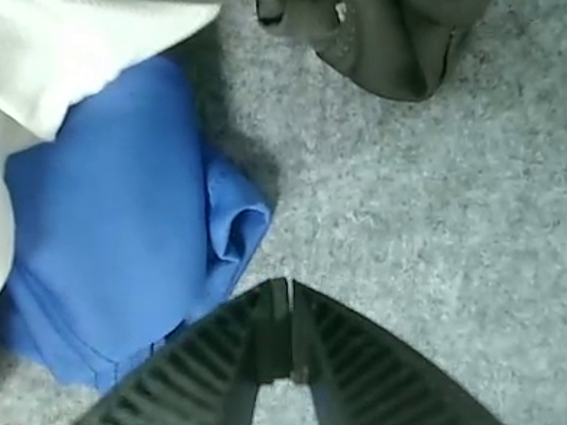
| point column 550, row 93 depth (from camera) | 174 mm |
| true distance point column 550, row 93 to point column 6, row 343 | 173 mm |
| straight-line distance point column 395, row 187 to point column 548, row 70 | 53 mm |
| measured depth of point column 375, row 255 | 192 mm |
